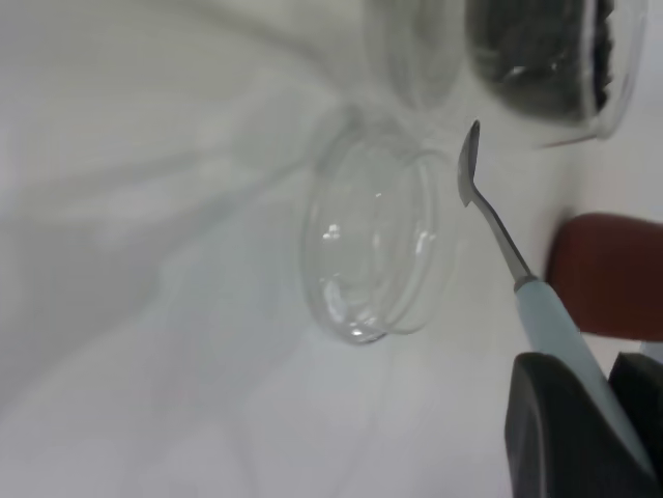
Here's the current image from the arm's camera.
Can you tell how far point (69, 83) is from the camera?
Looks like 15 cm.
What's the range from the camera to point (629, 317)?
Point (629, 317) sits about 44 cm away.
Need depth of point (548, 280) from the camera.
It's about 47 cm away.
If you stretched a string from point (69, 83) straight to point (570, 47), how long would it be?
The distance is about 16 cm.
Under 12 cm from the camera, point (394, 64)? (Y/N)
N
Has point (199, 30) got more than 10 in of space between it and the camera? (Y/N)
N
